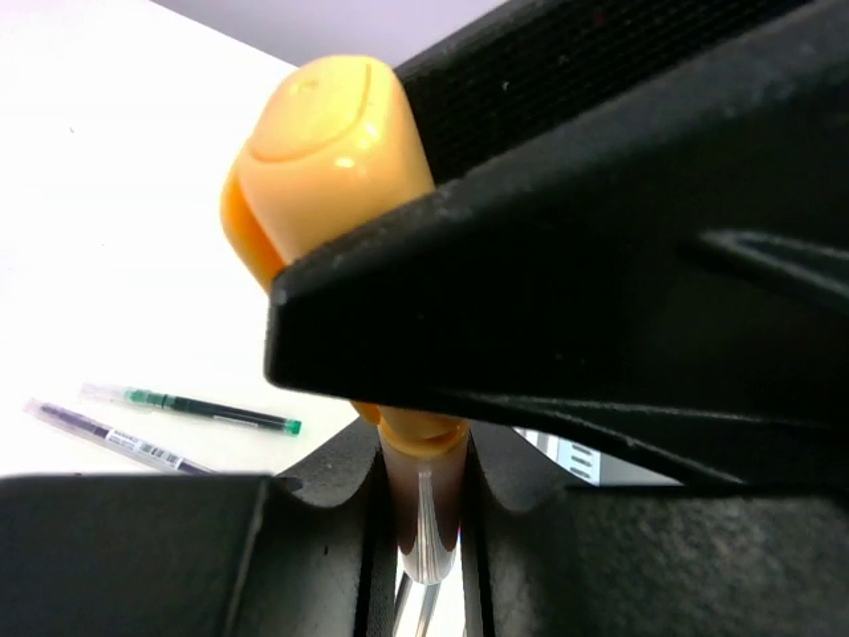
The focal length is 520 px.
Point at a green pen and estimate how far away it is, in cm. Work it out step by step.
Location: (146, 398)
Endpoints: (83, 386), (299, 429)
Apparent size = √((299 − 83)² + (429 − 386)²) = 220 px
Physical size ≈ 14.3 cm
Distance from the camera = focal length × physical size / apparent size = 520 × 14.3 / 220 = 33.8 cm
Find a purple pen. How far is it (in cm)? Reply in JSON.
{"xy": [63, 418], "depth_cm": 32.1}
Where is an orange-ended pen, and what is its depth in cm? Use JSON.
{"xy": [332, 158], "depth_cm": 5.1}
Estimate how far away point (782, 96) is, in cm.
3.3
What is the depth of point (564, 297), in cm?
4.2
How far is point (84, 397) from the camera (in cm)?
33.5
